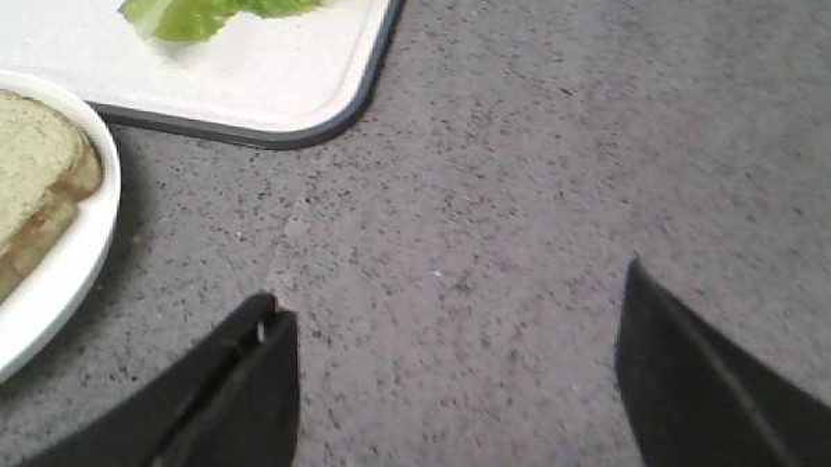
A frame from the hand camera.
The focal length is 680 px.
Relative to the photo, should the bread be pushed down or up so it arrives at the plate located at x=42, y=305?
Down
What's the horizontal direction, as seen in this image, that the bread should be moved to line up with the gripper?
Right
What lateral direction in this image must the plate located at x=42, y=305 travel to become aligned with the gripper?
Right
